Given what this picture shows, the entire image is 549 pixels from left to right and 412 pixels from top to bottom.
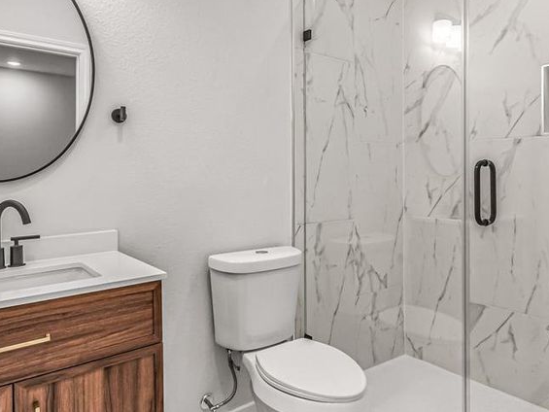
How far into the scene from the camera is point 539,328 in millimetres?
2124

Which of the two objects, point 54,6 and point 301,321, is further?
point 301,321

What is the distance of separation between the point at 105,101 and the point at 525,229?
1.95m

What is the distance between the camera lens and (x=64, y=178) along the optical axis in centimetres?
162

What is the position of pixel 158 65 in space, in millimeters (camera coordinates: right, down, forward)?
(-461, -564, 1798)

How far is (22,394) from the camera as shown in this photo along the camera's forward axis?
1179mm

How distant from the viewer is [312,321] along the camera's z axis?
224cm

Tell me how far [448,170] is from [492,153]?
70 centimetres

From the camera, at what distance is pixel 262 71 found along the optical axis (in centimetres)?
211

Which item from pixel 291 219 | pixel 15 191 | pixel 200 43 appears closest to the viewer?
pixel 15 191

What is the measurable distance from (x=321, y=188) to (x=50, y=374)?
4.41 ft

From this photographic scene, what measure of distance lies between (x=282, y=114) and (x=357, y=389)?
127 cm

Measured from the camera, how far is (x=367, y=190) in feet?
6.57

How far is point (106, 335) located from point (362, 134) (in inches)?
50.8

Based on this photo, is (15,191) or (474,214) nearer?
(15,191)

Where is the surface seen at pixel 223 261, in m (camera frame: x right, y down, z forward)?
(-0.21, 0.22, 1.87)

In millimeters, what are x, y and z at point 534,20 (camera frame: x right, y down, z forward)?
(1230, -873, 2033)

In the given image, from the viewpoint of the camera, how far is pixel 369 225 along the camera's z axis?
6.61 feet

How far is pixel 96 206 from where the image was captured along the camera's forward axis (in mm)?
1691

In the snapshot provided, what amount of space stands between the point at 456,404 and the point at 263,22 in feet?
5.96

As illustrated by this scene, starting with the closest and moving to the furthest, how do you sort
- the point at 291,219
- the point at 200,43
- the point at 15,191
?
the point at 15,191
the point at 200,43
the point at 291,219

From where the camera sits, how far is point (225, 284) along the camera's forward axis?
188 centimetres
